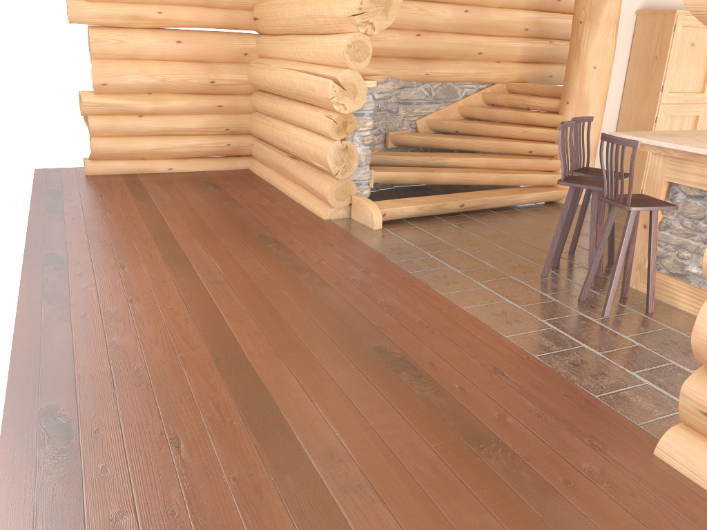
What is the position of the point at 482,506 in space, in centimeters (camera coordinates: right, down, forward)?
(55, 104, 264)

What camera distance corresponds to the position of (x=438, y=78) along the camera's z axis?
827 centimetres

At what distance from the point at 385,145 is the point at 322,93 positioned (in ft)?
6.38

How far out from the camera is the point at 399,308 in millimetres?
4608

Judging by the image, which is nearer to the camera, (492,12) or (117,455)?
(117,455)

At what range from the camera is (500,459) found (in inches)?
116

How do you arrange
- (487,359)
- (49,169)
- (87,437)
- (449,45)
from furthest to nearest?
(49,169), (449,45), (487,359), (87,437)

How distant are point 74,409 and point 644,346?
141 inches

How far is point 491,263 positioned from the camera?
18.7 ft

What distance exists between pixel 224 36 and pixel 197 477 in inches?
294

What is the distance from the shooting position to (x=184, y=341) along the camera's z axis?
13.1 ft

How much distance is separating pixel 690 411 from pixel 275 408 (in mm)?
2066

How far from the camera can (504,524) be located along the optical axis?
2544 millimetres

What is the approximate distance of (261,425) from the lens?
314 centimetres

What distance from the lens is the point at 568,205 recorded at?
17.0ft

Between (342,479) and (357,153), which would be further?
(357,153)

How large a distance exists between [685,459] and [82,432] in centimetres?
292

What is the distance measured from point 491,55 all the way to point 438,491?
7084 mm

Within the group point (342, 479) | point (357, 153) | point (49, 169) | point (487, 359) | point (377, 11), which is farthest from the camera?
point (49, 169)

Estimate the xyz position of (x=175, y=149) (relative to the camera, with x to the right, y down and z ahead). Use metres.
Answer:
(-2.59, -1.68, 8.90)

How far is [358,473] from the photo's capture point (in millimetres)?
2817

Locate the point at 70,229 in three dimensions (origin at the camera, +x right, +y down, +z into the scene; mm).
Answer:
(-2847, -358, 6166)

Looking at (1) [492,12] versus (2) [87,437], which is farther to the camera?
(1) [492,12]
